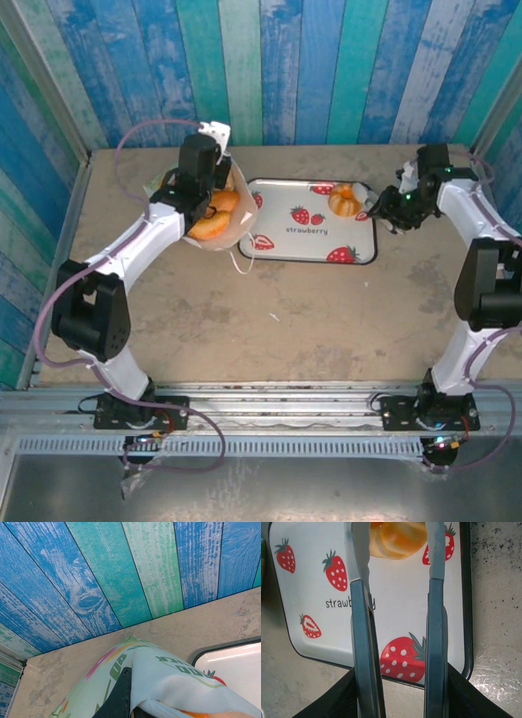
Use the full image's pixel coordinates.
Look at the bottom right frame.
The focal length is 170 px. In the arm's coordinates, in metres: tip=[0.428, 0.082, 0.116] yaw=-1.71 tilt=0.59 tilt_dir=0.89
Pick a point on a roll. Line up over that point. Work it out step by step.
Roll: at (400, 529)
Spot straight below the gripper: (402, 670)
Offset right in the image ≈ -0.037 m
Offset up in the image ≈ 0.093 m
Image right, in the arm's axes = (cos(yaw), sin(yaw)) = (cos(-1.71), sin(-1.71)) = (-0.139, -0.990)
Image up, in the arm's axes = (-sin(yaw), cos(yaw)) = (0.990, -0.139)
Move = offset right * image right + offset up * image up = -0.037 * (-0.139, -0.990) + 0.093 * (0.990, -0.139) = (0.097, 0.024) m
Goal = tip + move = (0.428, 0.082) + (0.097, 0.024) = (0.525, 0.106) m
Distance to move = sqrt(0.097^2 + 0.024^2) = 0.100 m
Lined up already (within 0.02 m)? 0.100 >= 0.02, so no
